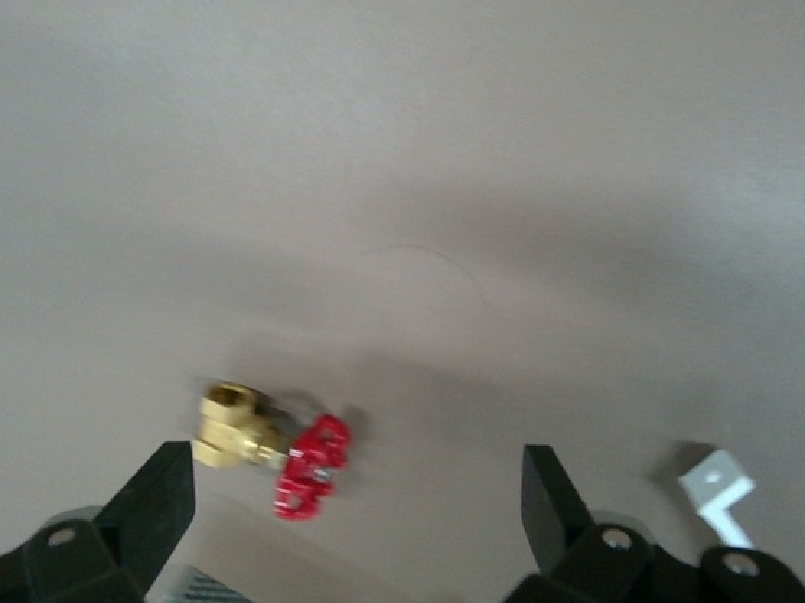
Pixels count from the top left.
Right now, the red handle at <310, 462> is 8.9 centimetres from the gripper tips.
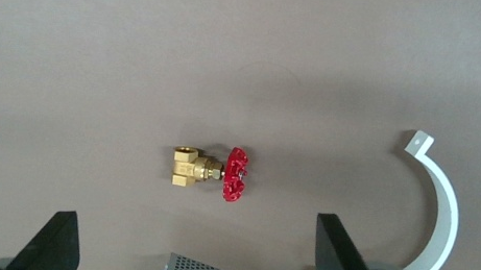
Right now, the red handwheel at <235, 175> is 21.3 centimetres from the gripper tips.
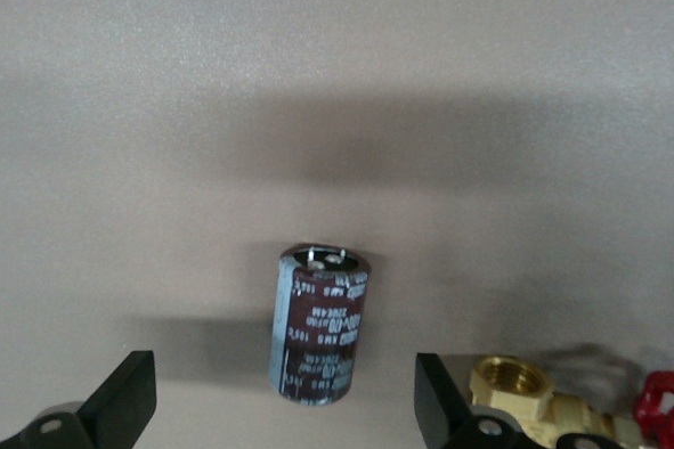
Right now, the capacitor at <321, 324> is 4.0 centimetres from the gripper tips.
